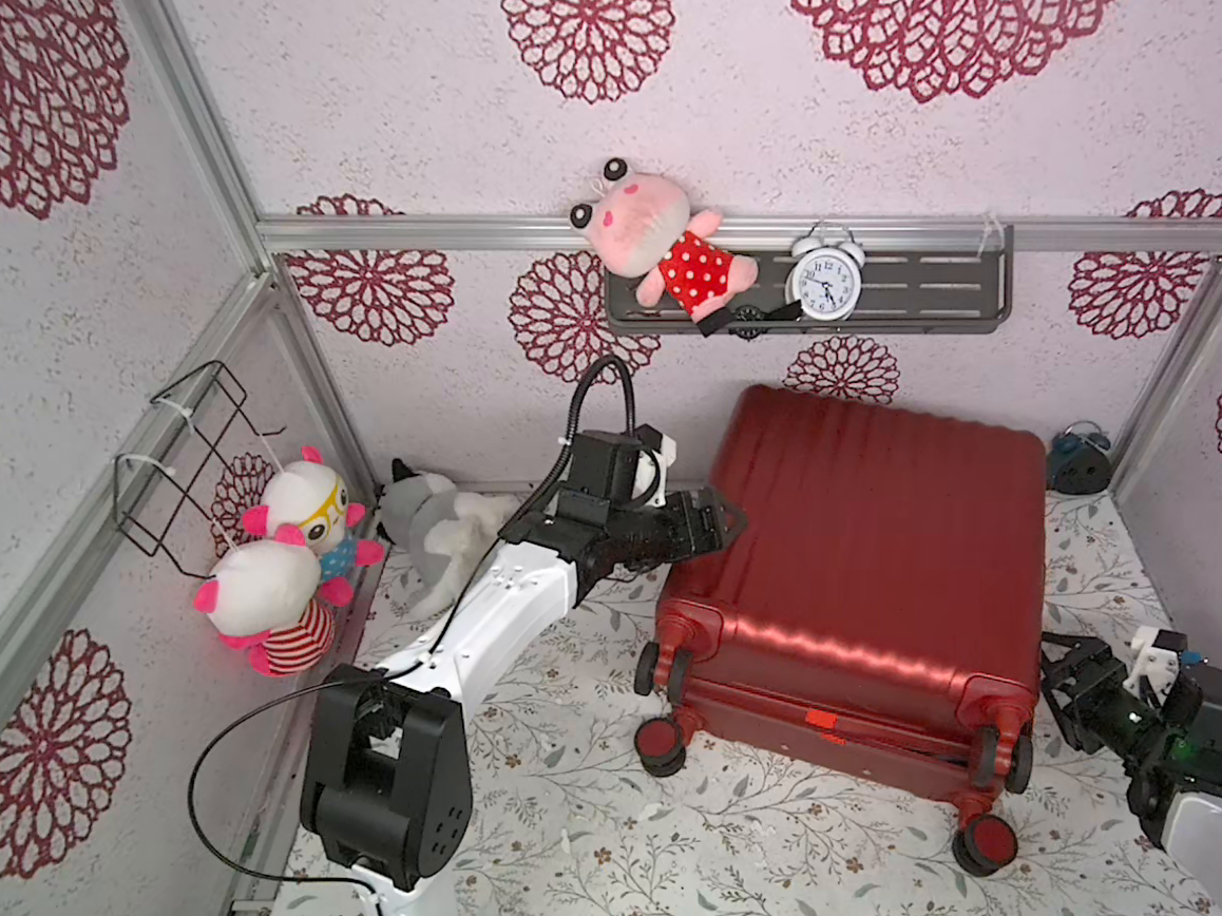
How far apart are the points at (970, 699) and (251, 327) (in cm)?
90.3
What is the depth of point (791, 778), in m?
0.93
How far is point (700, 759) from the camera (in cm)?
94.6
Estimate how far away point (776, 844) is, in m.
0.89
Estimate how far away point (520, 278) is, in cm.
100.8
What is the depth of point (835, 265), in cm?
91.9
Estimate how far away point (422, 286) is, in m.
1.02
